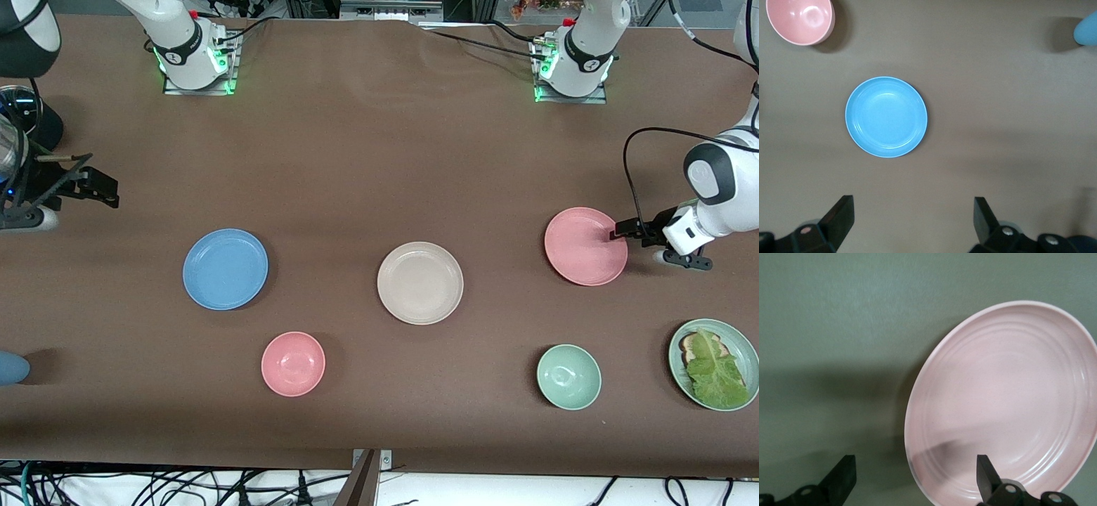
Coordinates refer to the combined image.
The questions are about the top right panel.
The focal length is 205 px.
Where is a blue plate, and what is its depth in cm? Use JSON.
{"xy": [886, 116], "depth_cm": 51.1}
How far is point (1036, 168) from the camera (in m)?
0.53
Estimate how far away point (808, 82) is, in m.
0.50
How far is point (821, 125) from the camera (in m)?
0.52
